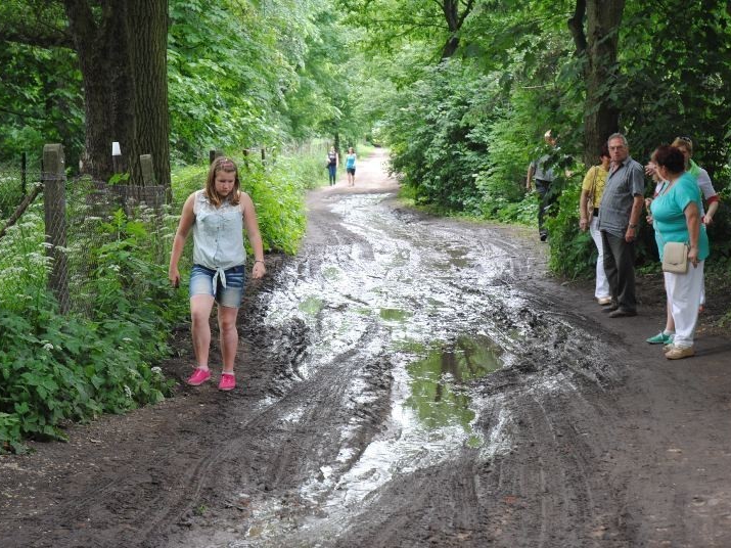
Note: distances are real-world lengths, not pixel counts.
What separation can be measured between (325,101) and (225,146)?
29.1 m

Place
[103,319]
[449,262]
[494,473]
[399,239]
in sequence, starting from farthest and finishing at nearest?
[399,239] > [449,262] > [103,319] > [494,473]

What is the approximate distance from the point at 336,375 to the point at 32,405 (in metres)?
2.90

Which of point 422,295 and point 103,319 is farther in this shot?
point 422,295

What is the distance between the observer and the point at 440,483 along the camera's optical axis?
5540 millimetres

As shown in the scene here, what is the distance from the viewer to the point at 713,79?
12.5 meters

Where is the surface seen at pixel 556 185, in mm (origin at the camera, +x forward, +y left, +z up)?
(13620, -2827, 1308)

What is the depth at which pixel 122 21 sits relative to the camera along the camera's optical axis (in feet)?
36.4

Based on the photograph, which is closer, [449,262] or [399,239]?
[449,262]

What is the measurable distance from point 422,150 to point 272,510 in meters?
25.1

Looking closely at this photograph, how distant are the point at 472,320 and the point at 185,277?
3.59 meters

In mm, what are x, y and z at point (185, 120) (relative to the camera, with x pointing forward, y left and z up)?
(20300, 3938, 3369)

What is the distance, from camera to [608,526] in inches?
186

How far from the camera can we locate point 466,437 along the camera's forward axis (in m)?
6.56

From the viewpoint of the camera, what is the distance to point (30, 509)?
510cm

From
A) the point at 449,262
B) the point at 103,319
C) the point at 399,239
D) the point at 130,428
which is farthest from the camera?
the point at 399,239

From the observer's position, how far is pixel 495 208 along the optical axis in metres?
25.3

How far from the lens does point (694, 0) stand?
41.2 ft

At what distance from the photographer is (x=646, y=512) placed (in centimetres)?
486

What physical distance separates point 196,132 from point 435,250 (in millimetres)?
6793

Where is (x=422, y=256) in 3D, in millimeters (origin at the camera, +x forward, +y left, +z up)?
(17048, -1057, 330)

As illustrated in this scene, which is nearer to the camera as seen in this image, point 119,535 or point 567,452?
point 119,535

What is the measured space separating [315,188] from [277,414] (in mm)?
38475
